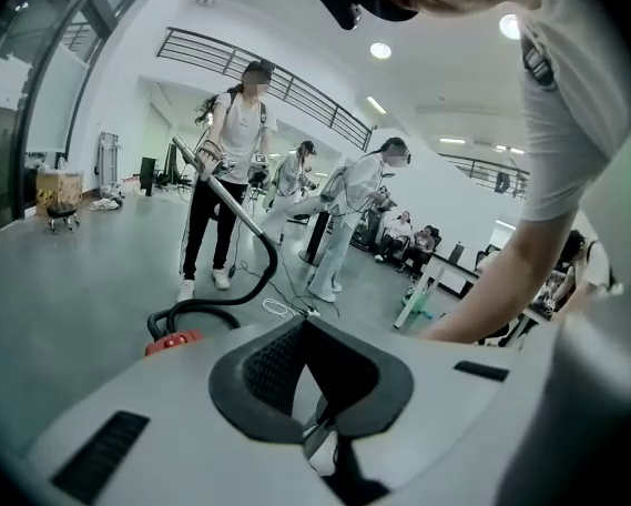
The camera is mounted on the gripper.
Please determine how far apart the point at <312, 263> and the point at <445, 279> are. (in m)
3.24 m
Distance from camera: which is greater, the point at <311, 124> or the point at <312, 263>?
the point at <311, 124>
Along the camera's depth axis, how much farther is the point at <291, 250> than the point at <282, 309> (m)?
1.32 m
